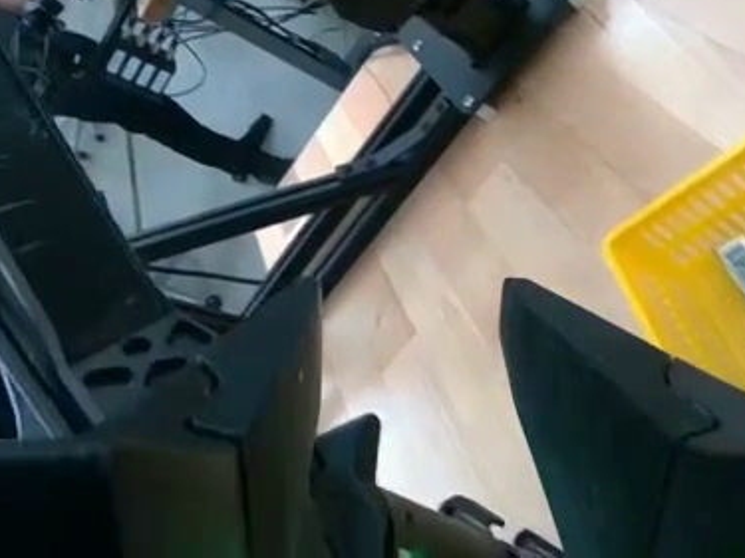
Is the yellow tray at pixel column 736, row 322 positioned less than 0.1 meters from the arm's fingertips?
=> No
